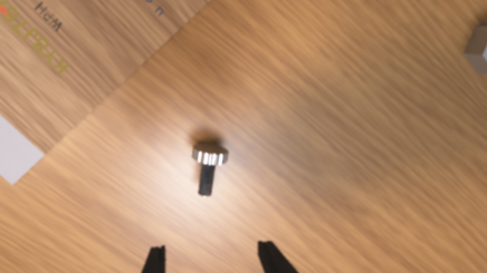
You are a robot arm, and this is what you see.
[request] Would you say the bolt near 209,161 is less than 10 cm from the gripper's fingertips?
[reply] yes
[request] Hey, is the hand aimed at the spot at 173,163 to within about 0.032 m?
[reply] yes
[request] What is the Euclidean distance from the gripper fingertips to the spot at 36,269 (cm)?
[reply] Approximately 12.9 cm.
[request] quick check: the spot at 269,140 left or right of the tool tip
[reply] Right, as far as I can tell.
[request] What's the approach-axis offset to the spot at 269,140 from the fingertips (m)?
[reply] Roughly 0.074 m.
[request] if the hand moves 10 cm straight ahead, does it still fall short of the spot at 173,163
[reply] no
